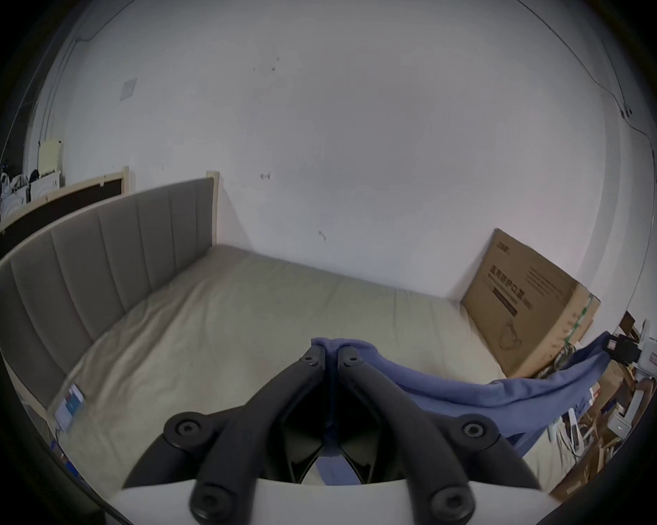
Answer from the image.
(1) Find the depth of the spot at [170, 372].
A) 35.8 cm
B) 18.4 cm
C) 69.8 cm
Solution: A
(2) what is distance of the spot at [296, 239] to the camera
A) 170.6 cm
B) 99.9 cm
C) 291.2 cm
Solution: B
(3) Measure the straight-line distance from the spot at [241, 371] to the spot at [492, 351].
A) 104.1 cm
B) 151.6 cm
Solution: A
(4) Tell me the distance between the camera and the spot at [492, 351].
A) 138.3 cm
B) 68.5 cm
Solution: B
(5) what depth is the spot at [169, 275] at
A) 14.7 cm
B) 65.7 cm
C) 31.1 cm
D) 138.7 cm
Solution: B
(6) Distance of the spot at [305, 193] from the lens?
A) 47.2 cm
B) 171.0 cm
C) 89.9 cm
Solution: C
